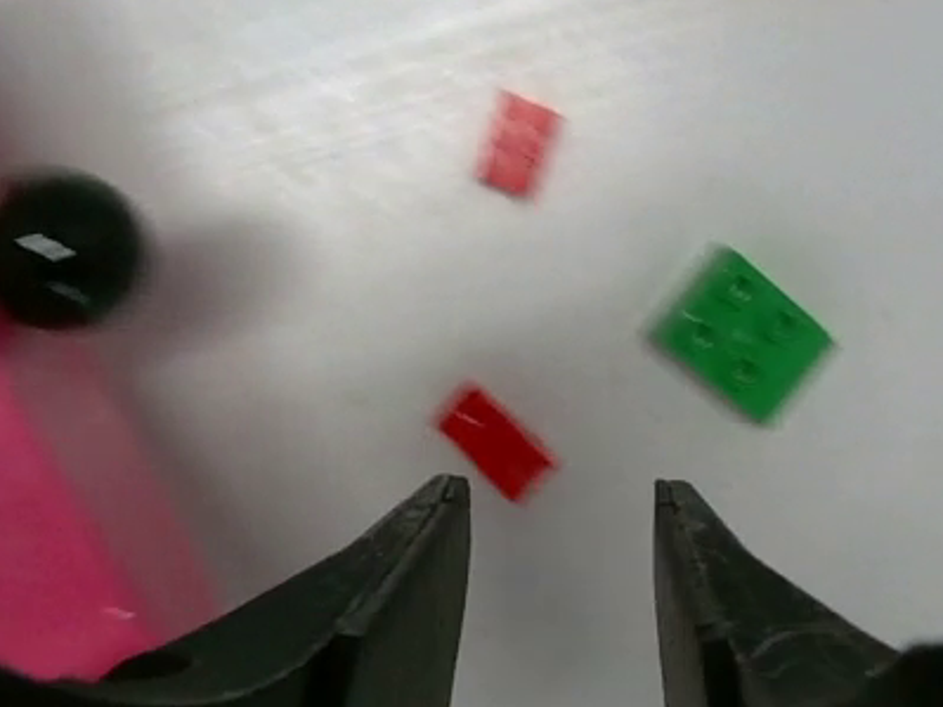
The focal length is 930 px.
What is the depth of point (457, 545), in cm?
13.9
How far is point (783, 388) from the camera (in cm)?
26.0
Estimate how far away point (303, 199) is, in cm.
25.0
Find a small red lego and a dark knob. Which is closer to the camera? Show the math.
Small red lego: at (476, 422), depth ≈ 26.0 cm
Dark knob: at (60, 244), depth ≈ 16.5 cm
Comparison: 16.5 < 26.0
Closer to the camera: dark knob
